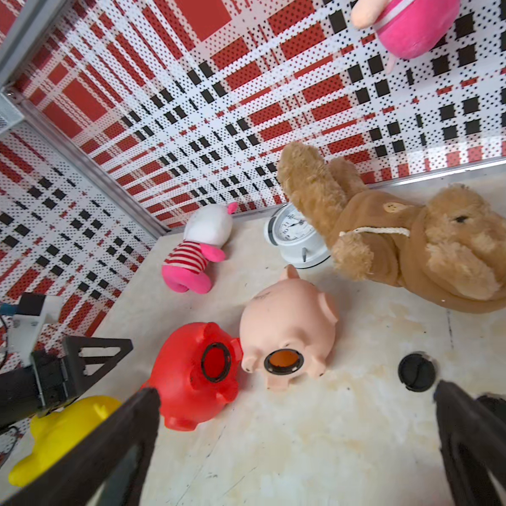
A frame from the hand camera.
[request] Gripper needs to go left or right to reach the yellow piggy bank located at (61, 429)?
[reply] Left
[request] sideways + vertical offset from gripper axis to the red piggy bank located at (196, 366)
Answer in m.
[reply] Left 0.116 meters, down 0.177 meters
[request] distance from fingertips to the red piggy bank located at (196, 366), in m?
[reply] 0.276 meters
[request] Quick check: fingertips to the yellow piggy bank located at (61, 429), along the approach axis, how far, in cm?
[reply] 15.5 centimeters
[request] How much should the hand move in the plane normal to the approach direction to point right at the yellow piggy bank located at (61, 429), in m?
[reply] Left 0.289 meters, down 0.255 meters
